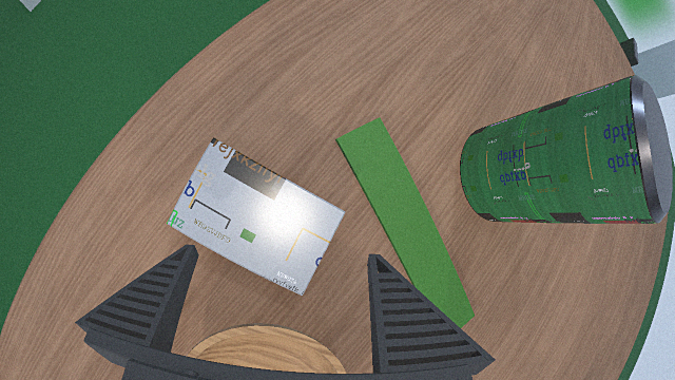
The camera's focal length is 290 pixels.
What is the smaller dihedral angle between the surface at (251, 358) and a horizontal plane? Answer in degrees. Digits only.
2
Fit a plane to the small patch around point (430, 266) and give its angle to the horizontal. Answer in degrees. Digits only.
0
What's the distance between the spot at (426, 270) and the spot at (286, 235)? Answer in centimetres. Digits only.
8.7
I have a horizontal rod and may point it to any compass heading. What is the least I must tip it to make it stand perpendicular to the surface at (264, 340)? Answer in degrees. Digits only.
59
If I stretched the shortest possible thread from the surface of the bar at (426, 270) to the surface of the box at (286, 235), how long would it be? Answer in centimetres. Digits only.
1.8
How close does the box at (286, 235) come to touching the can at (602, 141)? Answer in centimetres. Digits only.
8.2
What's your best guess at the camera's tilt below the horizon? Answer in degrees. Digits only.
74
